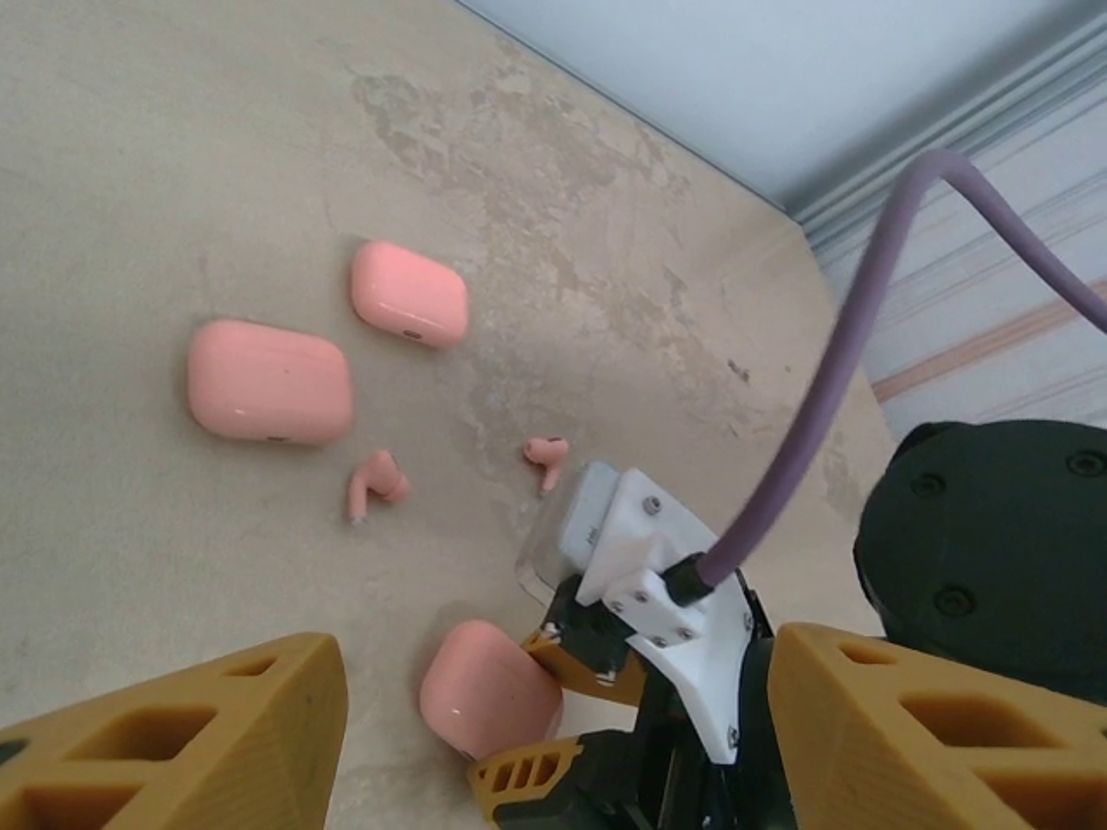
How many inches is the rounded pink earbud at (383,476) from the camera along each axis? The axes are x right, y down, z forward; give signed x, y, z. (-2.6, 1.0, 10.6)
